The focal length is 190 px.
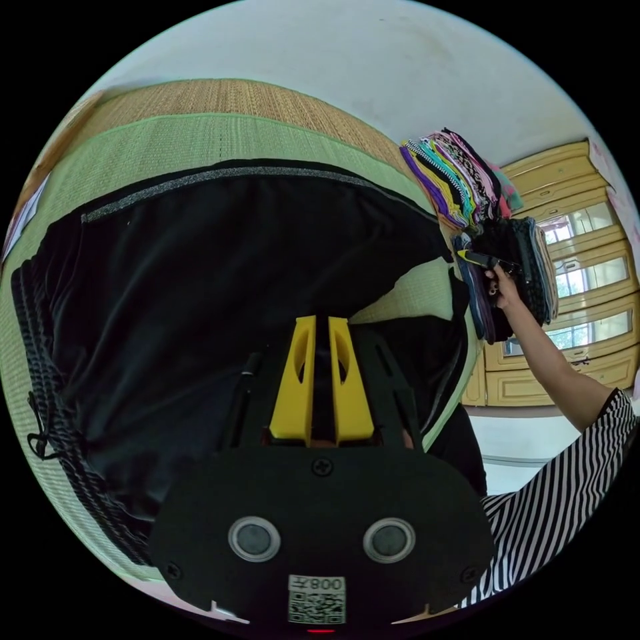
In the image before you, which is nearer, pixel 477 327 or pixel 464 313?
pixel 464 313

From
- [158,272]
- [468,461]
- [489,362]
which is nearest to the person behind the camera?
[158,272]

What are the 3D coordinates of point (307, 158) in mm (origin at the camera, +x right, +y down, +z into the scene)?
(-29, -315, 267)

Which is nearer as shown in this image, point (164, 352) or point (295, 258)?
point (164, 352)

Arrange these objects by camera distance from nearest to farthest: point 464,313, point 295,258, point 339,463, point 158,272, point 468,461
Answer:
point 339,463 → point 158,272 → point 295,258 → point 468,461 → point 464,313

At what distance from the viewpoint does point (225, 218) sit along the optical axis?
0.576ft

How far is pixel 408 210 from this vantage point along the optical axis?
1.361 ft

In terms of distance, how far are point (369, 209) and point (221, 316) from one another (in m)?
0.338

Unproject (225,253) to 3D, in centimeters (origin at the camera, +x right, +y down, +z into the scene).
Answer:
(-10.6, -8.0, 17.9)

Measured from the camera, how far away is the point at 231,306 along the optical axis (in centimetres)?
18.1

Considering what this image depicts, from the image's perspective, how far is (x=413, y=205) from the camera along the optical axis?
1.452 ft

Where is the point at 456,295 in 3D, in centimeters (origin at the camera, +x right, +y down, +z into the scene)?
(41.0, -9.7, 48.7)

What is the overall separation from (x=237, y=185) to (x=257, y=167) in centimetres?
5.2

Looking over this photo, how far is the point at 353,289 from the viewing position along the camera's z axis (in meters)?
0.265

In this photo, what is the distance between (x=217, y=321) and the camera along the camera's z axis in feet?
0.568

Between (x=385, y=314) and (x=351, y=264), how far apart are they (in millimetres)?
101

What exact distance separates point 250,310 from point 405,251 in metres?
0.338

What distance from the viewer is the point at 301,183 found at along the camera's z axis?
0.244 metres

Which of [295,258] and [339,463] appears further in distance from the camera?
[295,258]

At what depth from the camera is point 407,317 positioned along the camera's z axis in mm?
334

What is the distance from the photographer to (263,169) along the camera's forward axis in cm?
20.5

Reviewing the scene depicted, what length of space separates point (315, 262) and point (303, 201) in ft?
0.333

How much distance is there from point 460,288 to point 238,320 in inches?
24.81
